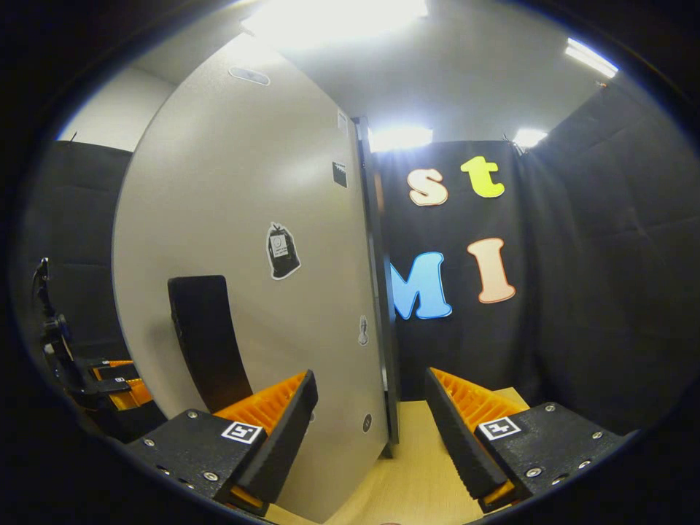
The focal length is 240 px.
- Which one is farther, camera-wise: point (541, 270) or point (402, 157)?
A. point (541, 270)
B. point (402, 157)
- B
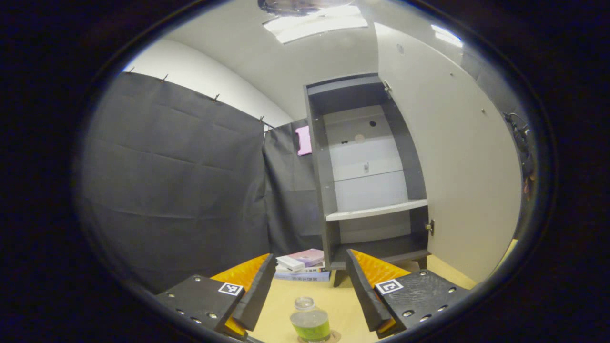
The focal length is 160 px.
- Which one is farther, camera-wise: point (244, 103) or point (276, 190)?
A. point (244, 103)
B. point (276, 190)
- A
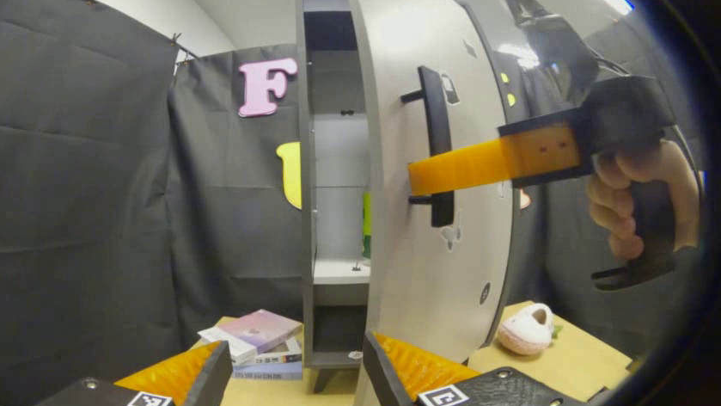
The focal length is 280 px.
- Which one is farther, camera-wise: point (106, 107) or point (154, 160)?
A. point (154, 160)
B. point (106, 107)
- A
